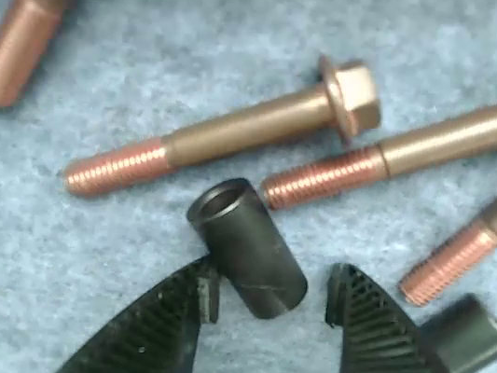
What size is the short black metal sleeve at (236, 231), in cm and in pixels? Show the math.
Real size ≈ 3.8 cm
Edges: (211, 187), (283, 313)
Size in the image = √((283 − 211)² + (313 − 187)²) = 145 px
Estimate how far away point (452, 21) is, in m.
0.091
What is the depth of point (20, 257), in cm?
11.7
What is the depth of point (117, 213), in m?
0.111
